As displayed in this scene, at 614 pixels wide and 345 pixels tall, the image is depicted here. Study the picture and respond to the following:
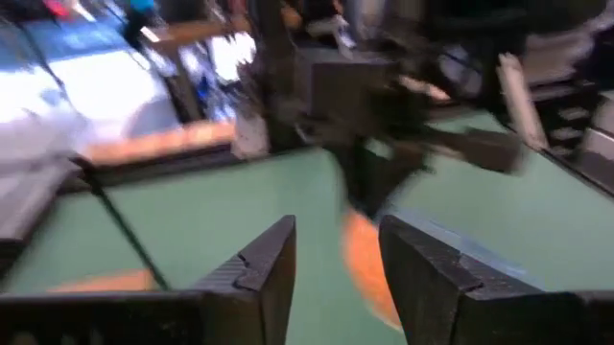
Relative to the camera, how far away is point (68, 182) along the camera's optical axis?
539mm

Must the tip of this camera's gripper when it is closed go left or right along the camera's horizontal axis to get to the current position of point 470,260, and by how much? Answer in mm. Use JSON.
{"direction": "right", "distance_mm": 27}

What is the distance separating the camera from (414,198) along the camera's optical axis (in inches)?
17.33

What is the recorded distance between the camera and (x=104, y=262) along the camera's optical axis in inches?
15.69

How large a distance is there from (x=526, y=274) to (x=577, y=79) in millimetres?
522

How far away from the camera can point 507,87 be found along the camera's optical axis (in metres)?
0.534

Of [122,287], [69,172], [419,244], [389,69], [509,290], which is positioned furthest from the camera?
[69,172]

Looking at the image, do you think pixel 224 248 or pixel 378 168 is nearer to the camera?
pixel 378 168

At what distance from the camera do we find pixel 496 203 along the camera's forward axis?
1.356ft

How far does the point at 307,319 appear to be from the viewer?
0.308 meters

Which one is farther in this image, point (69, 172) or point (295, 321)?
point (69, 172)

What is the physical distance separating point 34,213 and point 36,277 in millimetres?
126

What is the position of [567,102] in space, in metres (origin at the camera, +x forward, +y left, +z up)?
(0.637, -0.535, 0.153)

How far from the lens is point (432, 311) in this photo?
0.230 ft

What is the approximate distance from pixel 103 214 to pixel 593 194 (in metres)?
0.708

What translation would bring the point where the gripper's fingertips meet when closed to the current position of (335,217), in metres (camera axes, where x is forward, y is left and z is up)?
(0.315, -0.025, -0.038)

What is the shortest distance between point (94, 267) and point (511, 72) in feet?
2.307

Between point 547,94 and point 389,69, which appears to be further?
point 547,94

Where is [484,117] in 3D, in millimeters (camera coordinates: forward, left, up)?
(603, -341, 114)

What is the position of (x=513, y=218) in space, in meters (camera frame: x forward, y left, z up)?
(0.389, -0.258, -0.054)

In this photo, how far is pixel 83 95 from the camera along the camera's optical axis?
3.073 m

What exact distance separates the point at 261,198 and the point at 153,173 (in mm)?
223

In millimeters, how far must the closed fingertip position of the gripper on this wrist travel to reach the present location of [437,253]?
41

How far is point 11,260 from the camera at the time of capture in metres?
0.400

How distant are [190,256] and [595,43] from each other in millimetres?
794

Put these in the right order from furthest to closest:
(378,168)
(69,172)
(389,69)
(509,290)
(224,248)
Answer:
(69,172) → (224,248) → (378,168) → (389,69) → (509,290)

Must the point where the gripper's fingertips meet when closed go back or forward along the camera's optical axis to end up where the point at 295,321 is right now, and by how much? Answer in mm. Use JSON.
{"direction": "forward", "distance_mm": 198}
